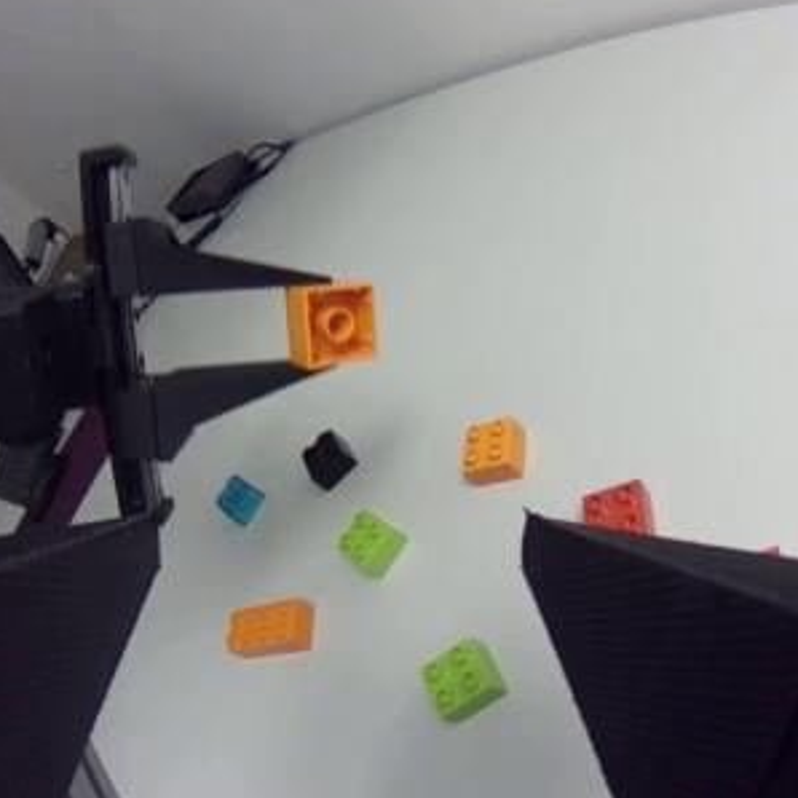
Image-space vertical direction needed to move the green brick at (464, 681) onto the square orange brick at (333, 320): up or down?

up

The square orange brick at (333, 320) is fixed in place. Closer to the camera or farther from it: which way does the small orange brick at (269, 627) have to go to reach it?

closer

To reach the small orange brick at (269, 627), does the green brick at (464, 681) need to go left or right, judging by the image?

left

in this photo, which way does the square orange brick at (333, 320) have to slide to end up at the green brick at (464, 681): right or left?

right

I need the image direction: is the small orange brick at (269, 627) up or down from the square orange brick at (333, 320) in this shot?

down

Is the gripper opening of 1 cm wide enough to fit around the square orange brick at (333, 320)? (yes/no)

no

